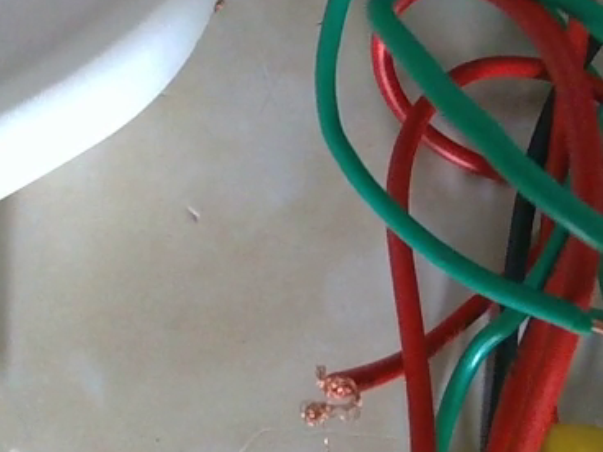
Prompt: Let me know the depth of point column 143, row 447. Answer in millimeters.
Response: approximately 100 millimeters

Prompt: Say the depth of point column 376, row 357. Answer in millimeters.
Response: approximately 106 millimeters

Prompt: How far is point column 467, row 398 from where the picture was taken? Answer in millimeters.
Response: approximately 106 millimeters

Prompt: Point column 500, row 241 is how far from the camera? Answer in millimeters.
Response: approximately 110 millimeters

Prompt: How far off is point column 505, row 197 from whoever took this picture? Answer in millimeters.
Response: approximately 111 millimeters

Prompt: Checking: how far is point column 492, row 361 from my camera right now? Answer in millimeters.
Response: approximately 102 millimeters

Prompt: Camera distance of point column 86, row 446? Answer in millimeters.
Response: approximately 98 millimeters

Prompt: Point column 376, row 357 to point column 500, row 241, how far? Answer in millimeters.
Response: approximately 29 millimeters

